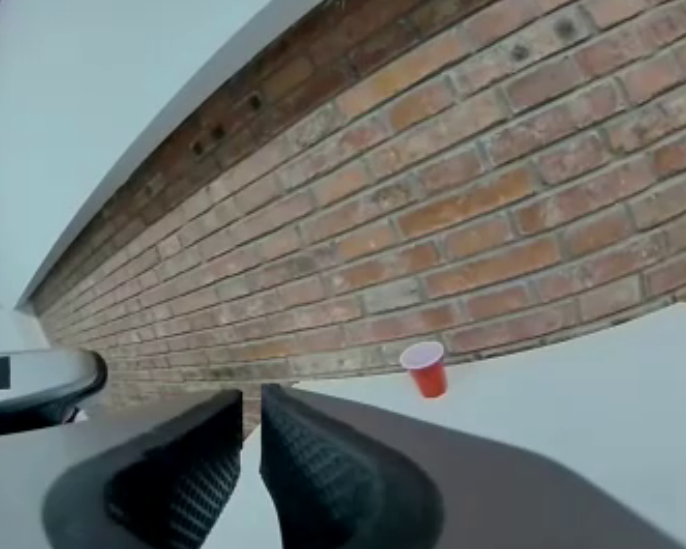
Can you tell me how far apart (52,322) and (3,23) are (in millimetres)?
1951

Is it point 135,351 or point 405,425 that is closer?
point 405,425

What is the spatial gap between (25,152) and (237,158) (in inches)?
43.32

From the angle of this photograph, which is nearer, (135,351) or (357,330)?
(357,330)

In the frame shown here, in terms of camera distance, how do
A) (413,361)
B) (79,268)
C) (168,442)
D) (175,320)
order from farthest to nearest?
(79,268), (175,320), (413,361), (168,442)

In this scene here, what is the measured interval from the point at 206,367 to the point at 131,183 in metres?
0.67

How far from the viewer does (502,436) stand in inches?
17.38

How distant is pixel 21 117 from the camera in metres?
0.74

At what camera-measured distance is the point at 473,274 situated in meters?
0.59

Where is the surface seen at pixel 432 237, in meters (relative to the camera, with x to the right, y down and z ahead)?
(0.165, -0.066, 0.590)

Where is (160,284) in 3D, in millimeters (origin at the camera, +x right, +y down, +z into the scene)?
(-598, 49, 922)

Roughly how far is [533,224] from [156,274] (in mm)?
1021

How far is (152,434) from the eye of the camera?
6.4 centimetres

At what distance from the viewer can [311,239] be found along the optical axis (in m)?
0.67

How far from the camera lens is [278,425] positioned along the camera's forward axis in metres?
0.10

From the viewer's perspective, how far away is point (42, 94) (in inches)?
25.30

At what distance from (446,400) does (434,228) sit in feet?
1.00

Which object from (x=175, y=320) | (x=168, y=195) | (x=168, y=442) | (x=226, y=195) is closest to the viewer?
(x=168, y=442)

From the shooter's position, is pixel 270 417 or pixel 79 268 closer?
pixel 270 417

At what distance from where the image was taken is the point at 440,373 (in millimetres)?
564

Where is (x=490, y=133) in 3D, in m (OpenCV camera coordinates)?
(0.255, -0.223, 0.494)

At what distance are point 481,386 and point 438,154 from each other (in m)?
0.41

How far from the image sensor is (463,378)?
60.1cm
